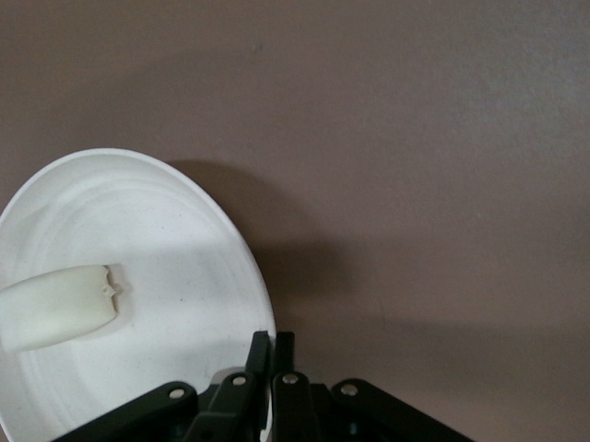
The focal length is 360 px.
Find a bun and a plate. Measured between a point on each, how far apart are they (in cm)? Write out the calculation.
Bun: pixel (57, 307), depth ≈ 21.0 cm
Plate: pixel (175, 239), depth ≈ 21.6 cm
Offset in the image plane ≈ 7.9 cm
Depth offset = 21.6 − 21.0 = 0.6 cm
Total distance = √(offset in the image plane² + depth offset²) = √(7.9² + 0.6²) = 7.9 cm
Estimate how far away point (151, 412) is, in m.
0.100
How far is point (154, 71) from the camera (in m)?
0.213
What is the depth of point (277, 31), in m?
0.192
